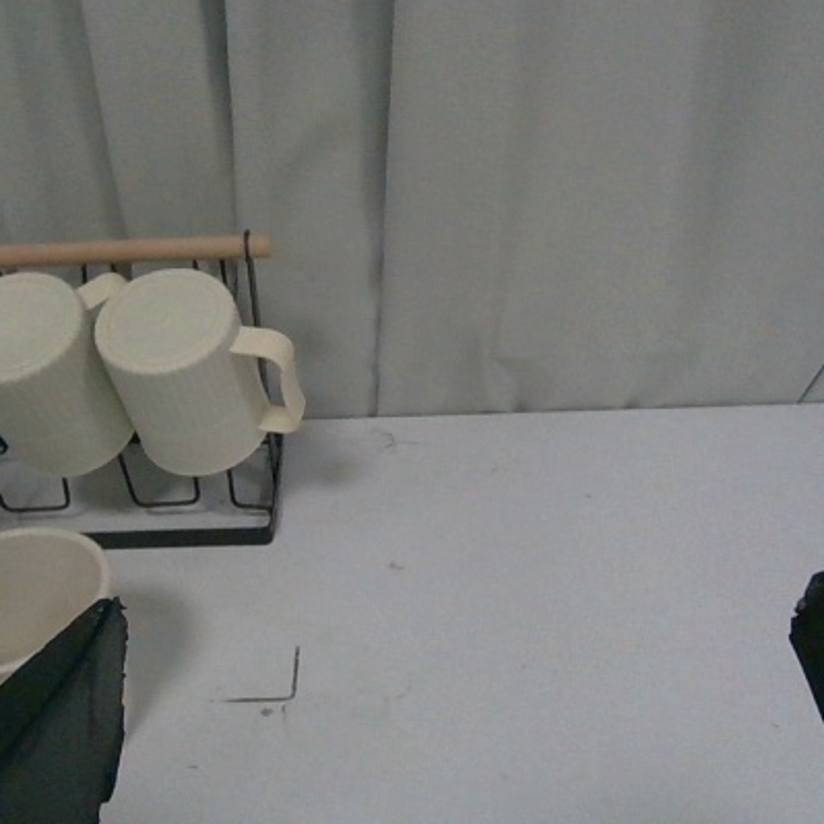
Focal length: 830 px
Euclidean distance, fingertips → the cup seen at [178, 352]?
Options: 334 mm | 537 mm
334 mm
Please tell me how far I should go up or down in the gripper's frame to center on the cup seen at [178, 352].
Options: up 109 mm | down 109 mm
down 109 mm
